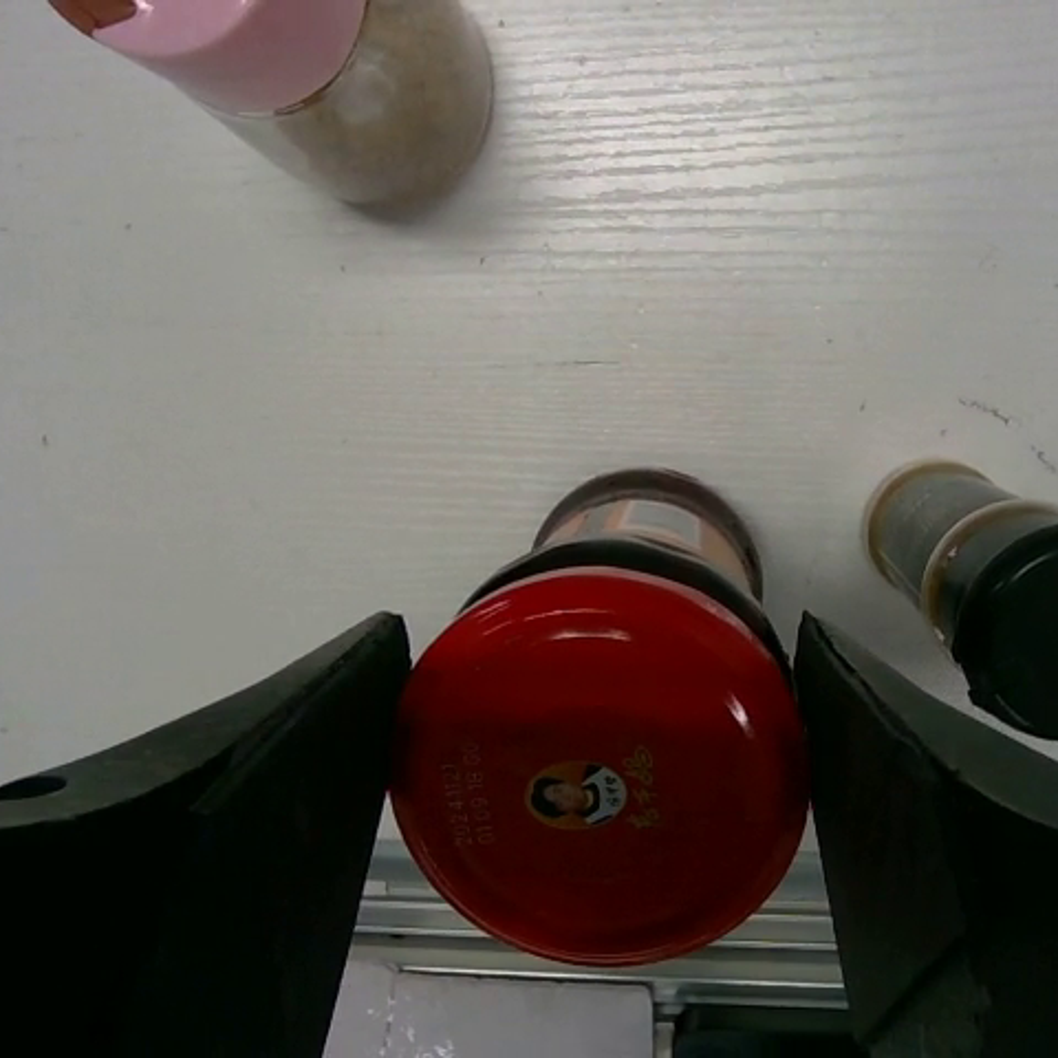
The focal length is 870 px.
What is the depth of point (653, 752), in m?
0.122
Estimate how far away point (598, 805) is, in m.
0.124
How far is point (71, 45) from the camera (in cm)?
24.0
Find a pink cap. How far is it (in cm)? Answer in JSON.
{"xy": [250, 56], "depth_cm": 14.6}
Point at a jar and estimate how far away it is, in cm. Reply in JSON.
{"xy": [598, 792], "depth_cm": 12.4}
